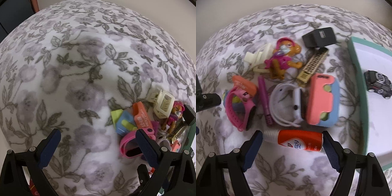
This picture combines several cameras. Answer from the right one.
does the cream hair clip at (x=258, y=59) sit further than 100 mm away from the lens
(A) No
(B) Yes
B
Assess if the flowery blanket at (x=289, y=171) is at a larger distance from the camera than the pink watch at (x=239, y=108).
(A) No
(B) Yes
A
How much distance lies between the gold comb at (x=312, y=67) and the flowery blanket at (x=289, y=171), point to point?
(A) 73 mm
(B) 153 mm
B
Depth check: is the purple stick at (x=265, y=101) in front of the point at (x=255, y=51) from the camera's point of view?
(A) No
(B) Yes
B
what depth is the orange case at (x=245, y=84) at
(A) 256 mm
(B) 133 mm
B
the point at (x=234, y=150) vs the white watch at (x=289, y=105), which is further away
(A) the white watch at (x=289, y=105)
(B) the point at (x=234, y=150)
A
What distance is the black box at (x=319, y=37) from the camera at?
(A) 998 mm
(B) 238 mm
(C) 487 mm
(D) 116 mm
D
